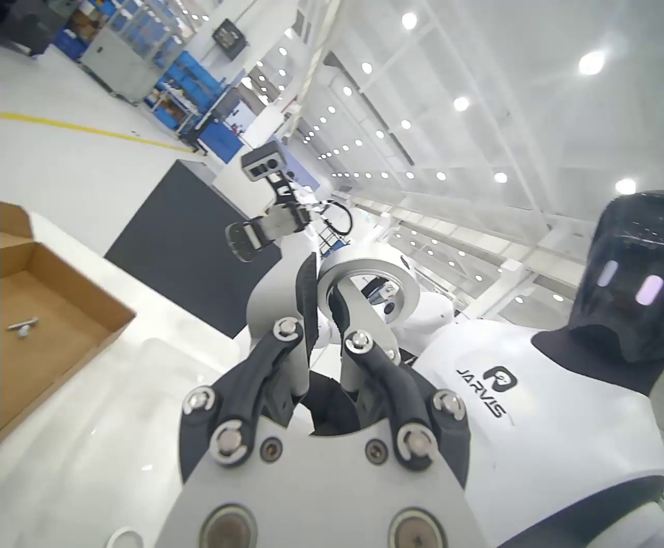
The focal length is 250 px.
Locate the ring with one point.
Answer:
(410,283)

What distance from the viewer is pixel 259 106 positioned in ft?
20.949

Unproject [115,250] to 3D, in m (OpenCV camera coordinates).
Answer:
(-0.985, -0.127, 1.128)

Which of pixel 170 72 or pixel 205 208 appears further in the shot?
pixel 170 72

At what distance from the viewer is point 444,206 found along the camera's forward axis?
649.2 centimetres

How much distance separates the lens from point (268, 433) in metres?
0.062

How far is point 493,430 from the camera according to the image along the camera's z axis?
0.253m

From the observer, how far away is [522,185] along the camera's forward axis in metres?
4.345

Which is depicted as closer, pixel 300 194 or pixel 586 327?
pixel 586 327

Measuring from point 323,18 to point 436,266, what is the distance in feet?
20.136

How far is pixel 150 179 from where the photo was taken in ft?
9.490

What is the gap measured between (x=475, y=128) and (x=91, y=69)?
671.4 cm

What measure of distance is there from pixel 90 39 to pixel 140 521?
6483 millimetres

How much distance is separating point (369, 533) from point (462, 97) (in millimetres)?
5594

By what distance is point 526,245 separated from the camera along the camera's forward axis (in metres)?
5.045

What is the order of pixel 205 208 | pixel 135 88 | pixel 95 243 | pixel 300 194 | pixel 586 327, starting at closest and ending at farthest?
1. pixel 586 327
2. pixel 300 194
3. pixel 205 208
4. pixel 95 243
5. pixel 135 88

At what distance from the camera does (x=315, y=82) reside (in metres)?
6.365

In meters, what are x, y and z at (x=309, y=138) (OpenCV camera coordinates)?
(-0.405, -3.978, 6.985)
